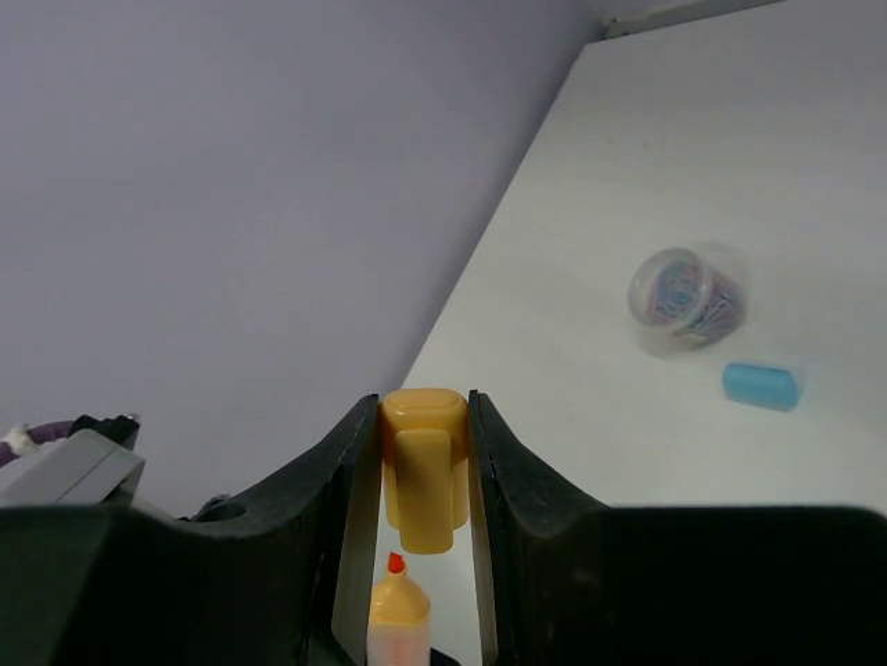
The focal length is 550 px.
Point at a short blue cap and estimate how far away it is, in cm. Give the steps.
Position in the image: (756, 385)
Opposite edges: (757, 405), (764, 367)
Span in pixels = √((764 - 757)² + (405 - 367)²) = 39 px
Actual span ≈ 2.4 cm
Depth = focal length · actual span / span in pixels = 550 · 2.4 / 39 = 33.8 cm
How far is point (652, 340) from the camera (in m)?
0.42
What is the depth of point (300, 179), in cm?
57.1
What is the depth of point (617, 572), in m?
0.03
